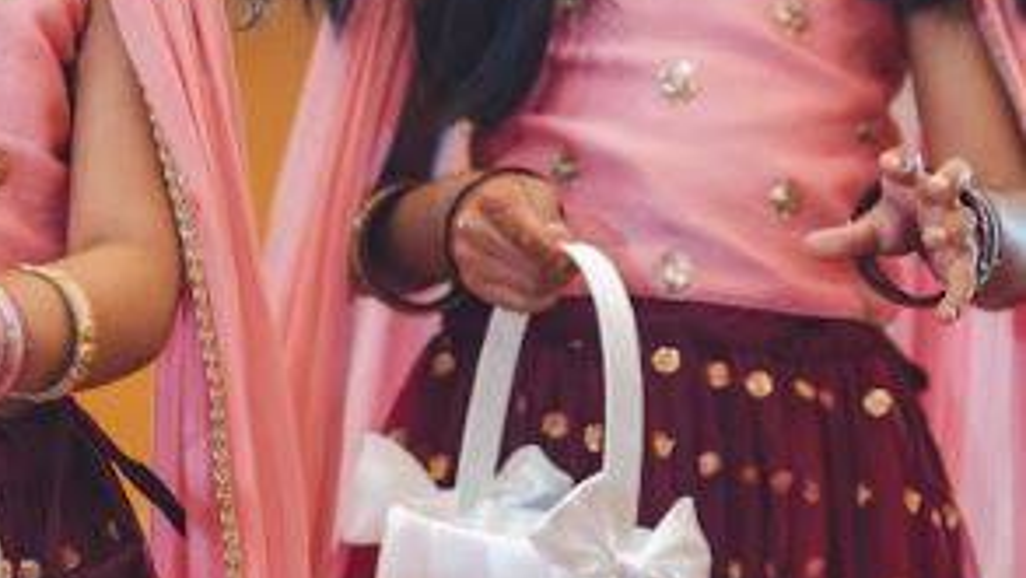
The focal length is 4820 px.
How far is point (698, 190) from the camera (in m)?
2.193
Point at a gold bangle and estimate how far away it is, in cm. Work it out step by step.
Location: (78, 334)
Edges: (64, 271), (71, 394)
Span in the image = √((71 − 64)² + (394 − 271)²) = 123 px
Actual span ≈ 5.0 cm
Depth = focal length × actual span ÷ span in the image = 4820 × 5.0 ÷ 123 = 195.9 cm
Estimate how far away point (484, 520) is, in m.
2.159
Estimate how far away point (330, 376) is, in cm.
235.0
